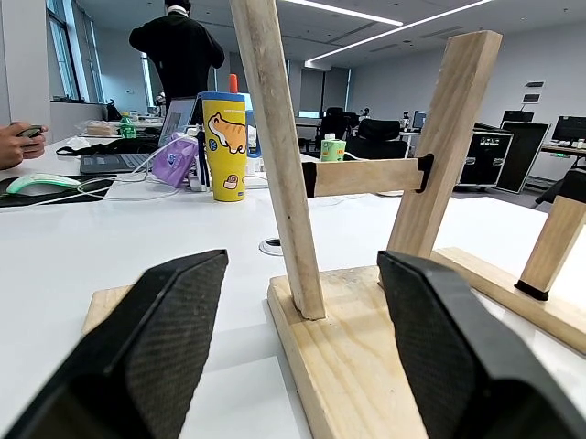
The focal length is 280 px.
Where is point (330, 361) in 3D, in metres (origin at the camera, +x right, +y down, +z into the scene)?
(0.020, 0.080, 0.180)

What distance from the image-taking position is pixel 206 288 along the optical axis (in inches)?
3.23

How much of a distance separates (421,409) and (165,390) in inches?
2.49

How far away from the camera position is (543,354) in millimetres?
228

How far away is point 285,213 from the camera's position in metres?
0.186

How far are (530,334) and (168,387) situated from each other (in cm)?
30.9

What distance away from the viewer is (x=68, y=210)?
0.489 metres

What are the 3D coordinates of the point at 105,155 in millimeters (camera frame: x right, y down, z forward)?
(-699, -302, 1007)

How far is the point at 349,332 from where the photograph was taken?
20.7 centimetres

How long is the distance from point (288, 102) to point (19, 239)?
0.432 m

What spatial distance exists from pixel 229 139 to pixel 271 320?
42.6cm

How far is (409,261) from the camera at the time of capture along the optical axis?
82 millimetres

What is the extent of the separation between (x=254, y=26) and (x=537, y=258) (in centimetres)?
31.0

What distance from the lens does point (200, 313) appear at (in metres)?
0.078

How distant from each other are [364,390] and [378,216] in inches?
17.17

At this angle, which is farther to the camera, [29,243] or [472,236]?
[472,236]

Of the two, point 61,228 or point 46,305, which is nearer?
point 46,305

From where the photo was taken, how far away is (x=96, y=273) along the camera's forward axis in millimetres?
301

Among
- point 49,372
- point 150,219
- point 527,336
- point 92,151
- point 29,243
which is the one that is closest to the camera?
point 49,372

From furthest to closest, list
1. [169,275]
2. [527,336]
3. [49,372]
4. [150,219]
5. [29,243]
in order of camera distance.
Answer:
1. [150,219]
2. [29,243]
3. [527,336]
4. [49,372]
5. [169,275]

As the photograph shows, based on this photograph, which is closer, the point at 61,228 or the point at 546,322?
the point at 546,322

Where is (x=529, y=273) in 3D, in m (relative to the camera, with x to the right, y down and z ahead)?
(0.229, 0.034, 0.275)

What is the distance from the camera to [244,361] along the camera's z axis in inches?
7.99
